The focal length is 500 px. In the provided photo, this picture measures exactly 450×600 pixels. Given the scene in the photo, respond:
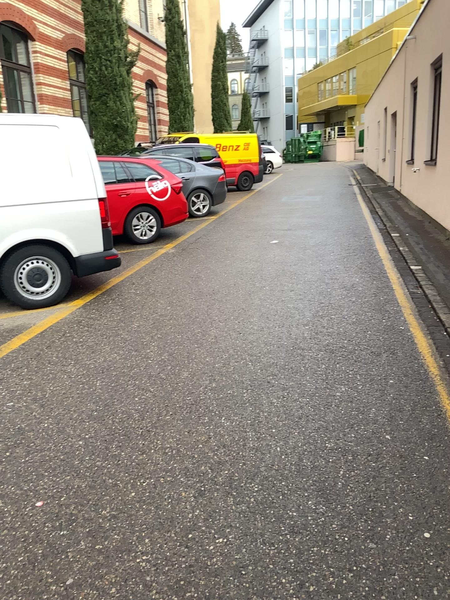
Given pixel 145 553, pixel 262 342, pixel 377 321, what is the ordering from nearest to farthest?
pixel 145 553
pixel 262 342
pixel 377 321

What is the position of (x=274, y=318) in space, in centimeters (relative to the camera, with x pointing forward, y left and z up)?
(454, -46, -23)

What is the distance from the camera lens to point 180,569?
6.23 ft

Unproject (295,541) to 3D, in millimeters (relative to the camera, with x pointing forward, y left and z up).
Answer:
(2016, -288, -1002)

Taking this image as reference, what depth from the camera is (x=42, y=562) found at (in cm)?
195

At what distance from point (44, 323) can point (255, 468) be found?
9.40ft

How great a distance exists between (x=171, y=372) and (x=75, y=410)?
0.73 m

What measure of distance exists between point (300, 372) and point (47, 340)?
7.09 feet

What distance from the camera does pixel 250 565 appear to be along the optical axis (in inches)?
75.5

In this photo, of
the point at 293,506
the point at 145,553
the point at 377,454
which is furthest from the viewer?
the point at 377,454

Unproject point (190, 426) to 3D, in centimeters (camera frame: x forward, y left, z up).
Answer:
(285, 19, -76)

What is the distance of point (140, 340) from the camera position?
4.14 metres

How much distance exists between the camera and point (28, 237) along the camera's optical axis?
15.9 feet

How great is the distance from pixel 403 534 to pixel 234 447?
3.02ft

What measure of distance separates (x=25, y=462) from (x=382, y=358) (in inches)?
97.8

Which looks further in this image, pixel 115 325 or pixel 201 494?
pixel 115 325

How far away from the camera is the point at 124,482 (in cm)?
239

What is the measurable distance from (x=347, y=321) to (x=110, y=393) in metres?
2.21

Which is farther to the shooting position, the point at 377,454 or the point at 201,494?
the point at 377,454

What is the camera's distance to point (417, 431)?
276 cm

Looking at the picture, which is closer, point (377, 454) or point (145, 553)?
point (145, 553)

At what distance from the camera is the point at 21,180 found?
15.6 ft

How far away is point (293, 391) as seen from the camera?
10.6 feet
